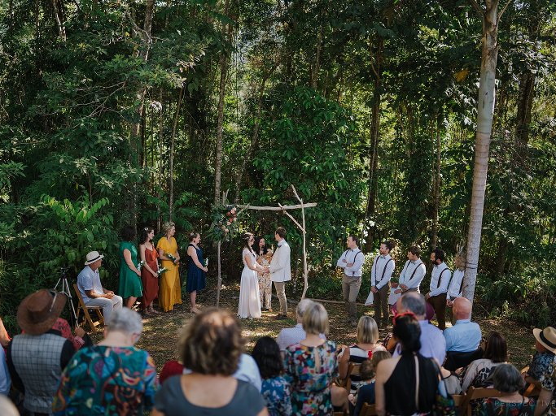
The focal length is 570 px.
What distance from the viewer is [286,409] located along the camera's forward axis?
357 centimetres

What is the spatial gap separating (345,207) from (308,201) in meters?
1.02

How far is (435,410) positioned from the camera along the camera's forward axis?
3.39 meters

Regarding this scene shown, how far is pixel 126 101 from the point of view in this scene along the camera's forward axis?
9.46 m

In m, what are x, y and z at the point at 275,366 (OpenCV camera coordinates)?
(-0.02, 0.98, 3.53)

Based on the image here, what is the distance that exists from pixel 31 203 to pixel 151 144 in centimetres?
448

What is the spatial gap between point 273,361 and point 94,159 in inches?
234

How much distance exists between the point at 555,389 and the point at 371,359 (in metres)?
1.38

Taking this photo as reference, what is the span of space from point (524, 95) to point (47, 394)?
10.4 meters

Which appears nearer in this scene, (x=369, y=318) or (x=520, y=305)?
(x=369, y=318)

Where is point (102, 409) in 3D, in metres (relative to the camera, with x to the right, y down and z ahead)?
(-0.87, 1.00, 2.85)

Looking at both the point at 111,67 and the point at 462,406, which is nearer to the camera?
the point at 462,406

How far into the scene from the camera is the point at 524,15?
9.66 m

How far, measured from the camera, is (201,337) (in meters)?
2.58

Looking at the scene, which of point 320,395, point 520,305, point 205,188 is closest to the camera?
point 320,395

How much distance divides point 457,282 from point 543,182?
3.92 meters

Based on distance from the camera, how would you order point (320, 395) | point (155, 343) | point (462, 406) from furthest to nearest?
point (155, 343) → point (462, 406) → point (320, 395)

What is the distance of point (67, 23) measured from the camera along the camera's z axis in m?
9.22

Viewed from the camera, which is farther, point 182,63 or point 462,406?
point 182,63

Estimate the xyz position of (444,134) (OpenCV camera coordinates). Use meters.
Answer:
(3.64, -1.61, 12.52)

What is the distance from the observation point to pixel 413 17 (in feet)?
28.6

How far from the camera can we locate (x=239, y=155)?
12369 millimetres

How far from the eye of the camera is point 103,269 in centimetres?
858
